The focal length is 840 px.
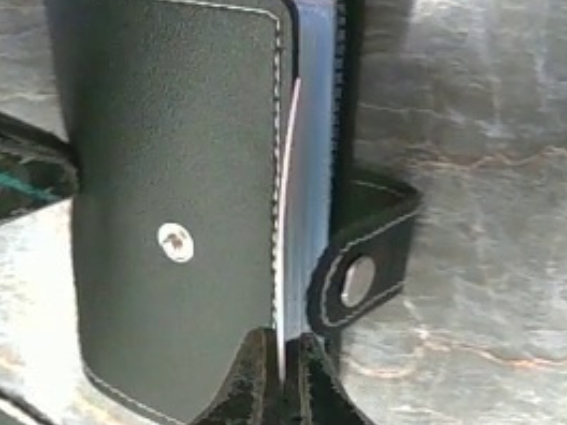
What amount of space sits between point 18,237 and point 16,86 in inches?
1.83

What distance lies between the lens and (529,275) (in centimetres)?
17.8

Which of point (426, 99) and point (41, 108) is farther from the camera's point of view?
point (41, 108)

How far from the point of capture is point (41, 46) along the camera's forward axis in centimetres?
21.4

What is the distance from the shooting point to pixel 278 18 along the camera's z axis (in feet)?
0.483

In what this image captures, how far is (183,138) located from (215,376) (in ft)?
0.182

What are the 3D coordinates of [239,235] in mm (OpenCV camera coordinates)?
(-9, 5, 171)

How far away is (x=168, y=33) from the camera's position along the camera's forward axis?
0.162m

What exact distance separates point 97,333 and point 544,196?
11.5 centimetres

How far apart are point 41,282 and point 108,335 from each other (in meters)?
0.048

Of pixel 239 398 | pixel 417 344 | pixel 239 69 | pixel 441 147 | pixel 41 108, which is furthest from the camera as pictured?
pixel 41 108

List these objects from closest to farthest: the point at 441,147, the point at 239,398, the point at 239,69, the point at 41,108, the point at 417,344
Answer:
the point at 239,398 < the point at 239,69 < the point at 441,147 < the point at 417,344 < the point at 41,108

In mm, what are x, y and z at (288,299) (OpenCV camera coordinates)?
(1, 18, 169)

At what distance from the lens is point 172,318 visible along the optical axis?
0.192 m

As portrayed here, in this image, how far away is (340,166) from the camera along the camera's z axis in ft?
0.554

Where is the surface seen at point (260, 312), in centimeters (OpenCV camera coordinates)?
(-0.5, 2.1, 17.4)

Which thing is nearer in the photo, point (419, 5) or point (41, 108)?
point (419, 5)

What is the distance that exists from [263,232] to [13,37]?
9.5 cm

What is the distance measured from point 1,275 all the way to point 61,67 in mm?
88

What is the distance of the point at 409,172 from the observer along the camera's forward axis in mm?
182

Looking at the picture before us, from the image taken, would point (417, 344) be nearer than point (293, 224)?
No

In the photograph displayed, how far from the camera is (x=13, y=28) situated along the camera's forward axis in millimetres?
216

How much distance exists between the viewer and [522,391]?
0.623 feet
